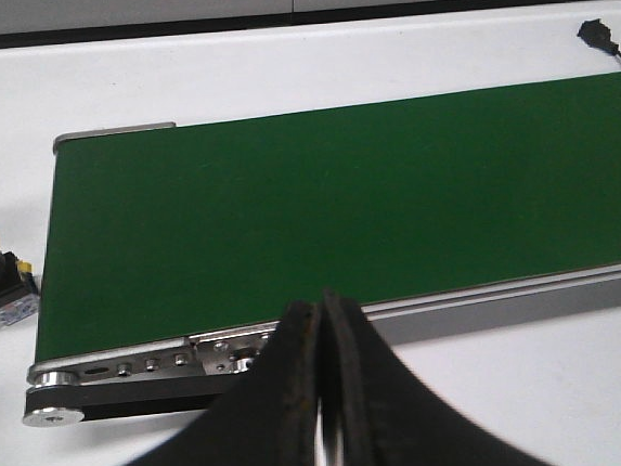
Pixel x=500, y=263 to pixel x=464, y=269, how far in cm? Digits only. 2.2
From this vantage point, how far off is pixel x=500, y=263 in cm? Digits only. 30.9
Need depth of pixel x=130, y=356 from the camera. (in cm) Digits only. 27.9
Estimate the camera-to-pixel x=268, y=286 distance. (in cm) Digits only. 30.0
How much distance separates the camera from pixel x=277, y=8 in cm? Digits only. 52.5
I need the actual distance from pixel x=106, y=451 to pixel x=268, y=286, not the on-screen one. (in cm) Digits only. 13.8
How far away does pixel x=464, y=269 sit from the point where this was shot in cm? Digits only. 30.7
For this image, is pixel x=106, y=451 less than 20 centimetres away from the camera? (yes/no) no
